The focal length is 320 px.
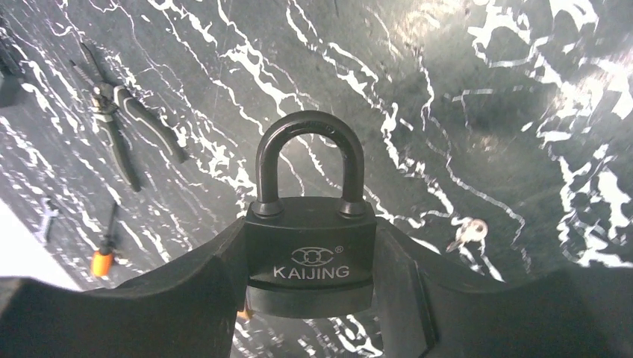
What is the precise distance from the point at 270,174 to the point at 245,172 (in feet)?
0.65

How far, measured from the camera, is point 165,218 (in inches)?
16.68

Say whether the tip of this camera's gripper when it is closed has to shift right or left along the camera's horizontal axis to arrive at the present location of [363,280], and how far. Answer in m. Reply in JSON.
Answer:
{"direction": "right", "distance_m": 0.022}

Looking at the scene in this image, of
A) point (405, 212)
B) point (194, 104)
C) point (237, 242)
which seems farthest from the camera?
point (194, 104)

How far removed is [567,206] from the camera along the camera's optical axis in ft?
0.68

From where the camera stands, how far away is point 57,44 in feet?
1.22

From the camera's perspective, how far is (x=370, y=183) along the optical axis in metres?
0.27

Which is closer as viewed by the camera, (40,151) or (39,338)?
(39,338)

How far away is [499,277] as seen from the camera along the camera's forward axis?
0.817ft

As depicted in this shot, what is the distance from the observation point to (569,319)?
3.7cm

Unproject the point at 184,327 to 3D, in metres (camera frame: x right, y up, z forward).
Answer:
(-0.028, -0.031, 0.068)

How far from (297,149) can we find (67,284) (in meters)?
0.73

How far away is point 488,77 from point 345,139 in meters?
0.13

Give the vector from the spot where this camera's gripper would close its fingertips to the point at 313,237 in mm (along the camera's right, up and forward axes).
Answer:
(1, -2, -24)

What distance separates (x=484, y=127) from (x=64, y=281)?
34.54 inches

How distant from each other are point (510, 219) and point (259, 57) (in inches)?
8.91

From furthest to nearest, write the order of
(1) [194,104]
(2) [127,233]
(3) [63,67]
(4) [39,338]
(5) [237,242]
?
(2) [127,233], (3) [63,67], (1) [194,104], (5) [237,242], (4) [39,338]

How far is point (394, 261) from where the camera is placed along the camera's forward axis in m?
0.10

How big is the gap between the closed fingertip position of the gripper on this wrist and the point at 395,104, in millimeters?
123

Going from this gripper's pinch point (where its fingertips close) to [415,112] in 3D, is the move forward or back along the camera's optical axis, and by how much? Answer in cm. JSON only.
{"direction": "forward", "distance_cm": 7.6}

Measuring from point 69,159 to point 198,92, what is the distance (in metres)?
0.30

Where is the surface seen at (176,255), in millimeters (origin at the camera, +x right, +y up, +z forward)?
(-196, -102, 448)

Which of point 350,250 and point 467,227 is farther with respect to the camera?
point 467,227

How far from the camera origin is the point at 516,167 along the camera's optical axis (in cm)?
21.1

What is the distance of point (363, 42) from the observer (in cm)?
22.1

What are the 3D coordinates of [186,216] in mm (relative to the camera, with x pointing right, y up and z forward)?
(-162, -43, 400)

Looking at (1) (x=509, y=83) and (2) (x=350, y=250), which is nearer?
(2) (x=350, y=250)
